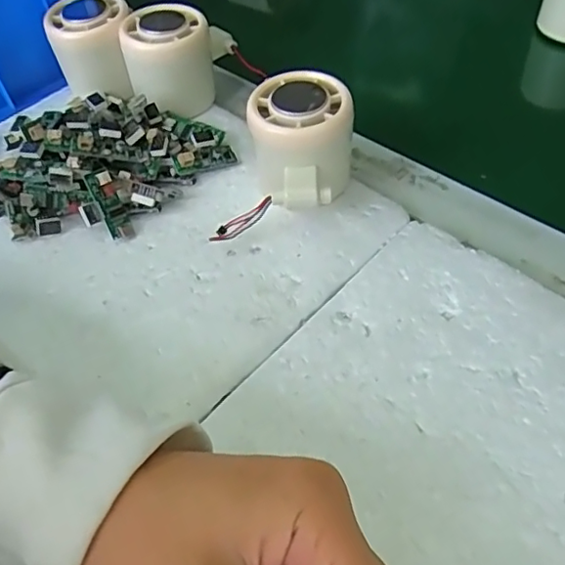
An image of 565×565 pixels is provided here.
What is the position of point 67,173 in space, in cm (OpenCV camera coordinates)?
(-11.9, -6.0, 31.9)

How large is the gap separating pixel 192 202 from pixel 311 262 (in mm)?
84

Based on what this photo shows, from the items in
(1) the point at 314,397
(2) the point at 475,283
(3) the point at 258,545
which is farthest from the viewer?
(2) the point at 475,283

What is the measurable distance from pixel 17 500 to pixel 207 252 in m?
0.167

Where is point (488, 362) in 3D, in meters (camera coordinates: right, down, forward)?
(0.094, 0.037, 0.265)

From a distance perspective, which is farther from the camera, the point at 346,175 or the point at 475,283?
the point at 346,175

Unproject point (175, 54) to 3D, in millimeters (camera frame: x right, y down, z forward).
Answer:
(-65, -139, 352)

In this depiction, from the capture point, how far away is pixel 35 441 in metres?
0.176

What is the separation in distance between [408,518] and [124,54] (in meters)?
0.307

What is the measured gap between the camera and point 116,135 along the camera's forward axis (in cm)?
33.6

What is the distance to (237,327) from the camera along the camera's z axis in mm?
282

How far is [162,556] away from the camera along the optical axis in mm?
157

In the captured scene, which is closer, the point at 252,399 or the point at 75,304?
the point at 252,399

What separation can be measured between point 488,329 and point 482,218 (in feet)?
0.274

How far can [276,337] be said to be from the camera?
28.2 centimetres

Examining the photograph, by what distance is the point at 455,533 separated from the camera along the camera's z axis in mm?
221

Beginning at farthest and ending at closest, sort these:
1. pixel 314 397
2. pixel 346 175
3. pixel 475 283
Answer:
pixel 346 175 → pixel 475 283 → pixel 314 397

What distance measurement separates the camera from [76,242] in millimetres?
326

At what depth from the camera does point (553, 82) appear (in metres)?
0.479

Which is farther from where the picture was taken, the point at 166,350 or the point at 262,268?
the point at 262,268

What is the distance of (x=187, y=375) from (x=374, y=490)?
0.098 meters

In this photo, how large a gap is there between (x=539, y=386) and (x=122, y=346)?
0.636 feet

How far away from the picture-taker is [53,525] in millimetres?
162
